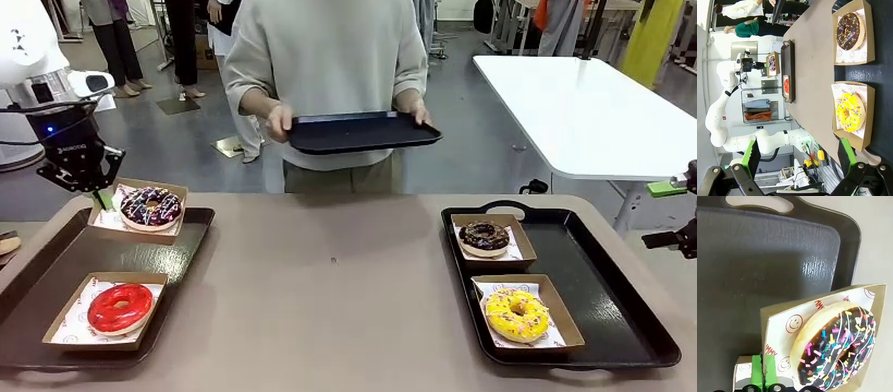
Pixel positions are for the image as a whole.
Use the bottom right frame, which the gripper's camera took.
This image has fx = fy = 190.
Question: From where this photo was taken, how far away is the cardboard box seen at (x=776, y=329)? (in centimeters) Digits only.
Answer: 12.4

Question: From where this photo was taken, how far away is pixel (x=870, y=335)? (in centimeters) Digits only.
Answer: 15.7

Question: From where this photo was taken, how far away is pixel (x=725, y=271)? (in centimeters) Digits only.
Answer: 24.3

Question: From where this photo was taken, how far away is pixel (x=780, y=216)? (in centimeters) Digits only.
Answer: 24.3

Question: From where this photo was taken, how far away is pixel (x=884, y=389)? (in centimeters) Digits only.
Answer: 45.3

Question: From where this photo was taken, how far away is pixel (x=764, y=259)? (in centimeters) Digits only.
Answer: 25.4

